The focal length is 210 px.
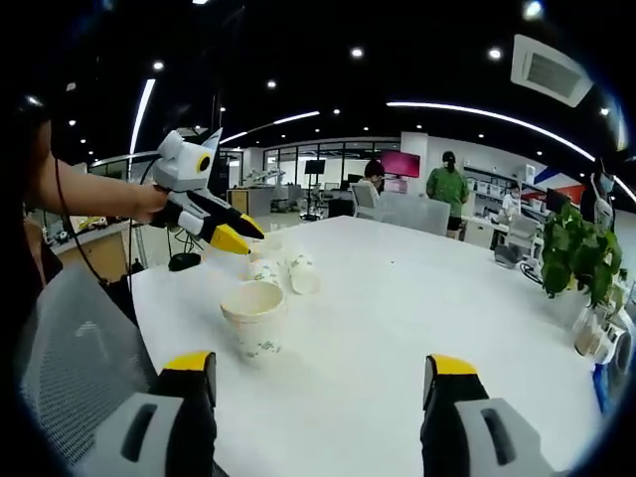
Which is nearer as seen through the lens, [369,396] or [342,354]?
[369,396]

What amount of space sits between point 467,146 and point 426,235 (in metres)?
4.587

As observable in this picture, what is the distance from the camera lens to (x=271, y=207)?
5.129 meters

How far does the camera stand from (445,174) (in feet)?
6.308

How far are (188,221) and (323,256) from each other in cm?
43.1

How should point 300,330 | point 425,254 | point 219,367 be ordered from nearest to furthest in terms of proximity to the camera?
1. point 219,367
2. point 300,330
3. point 425,254

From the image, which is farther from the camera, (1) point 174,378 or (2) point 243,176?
(2) point 243,176

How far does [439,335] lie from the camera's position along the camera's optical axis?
28.8cm

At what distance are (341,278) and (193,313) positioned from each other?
0.325 metres

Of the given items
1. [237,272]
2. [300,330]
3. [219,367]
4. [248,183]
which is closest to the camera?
[219,367]

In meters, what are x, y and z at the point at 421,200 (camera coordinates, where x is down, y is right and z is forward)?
(-0.314, 0.593, 1.062)

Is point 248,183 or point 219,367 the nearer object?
point 219,367

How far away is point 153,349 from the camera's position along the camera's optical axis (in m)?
0.212

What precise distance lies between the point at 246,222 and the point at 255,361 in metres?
0.191

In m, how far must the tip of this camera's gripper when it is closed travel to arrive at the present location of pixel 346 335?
0.185

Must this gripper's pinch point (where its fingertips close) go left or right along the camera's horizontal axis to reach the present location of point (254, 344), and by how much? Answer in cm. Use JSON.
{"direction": "left", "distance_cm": 8.2}

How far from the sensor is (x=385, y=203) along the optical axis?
3.944ft

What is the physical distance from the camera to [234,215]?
0.285 metres

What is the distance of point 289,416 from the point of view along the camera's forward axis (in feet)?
0.545

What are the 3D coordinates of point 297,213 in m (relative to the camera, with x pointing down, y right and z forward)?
(-1.070, -0.516, 5.233)

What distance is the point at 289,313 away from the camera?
1.130ft

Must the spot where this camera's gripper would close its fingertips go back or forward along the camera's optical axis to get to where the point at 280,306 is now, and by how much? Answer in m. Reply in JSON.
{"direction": "forward", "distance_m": 0.082}

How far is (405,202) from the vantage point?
112.1cm

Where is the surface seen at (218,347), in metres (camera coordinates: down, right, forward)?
(0.129, -0.140, 0.250)

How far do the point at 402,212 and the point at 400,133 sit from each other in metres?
4.620

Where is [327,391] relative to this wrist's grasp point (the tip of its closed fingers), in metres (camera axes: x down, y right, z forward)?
(0.099, -0.001, 0.074)

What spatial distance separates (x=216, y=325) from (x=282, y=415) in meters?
0.187
